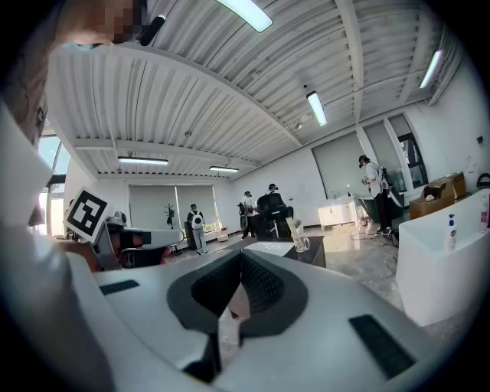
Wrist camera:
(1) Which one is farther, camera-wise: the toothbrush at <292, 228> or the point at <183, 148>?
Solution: The point at <183, 148>, by depth.
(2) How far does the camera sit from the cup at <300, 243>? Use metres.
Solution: It's roughly 0.639 metres from the lens.
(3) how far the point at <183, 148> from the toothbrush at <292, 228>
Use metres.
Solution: Close to 3.046 metres.
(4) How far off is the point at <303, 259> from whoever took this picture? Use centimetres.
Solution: It's about 52.3 centimetres away.
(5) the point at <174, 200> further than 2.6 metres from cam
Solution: yep
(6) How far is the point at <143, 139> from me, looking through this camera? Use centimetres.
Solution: 188.1 centimetres, roughly.
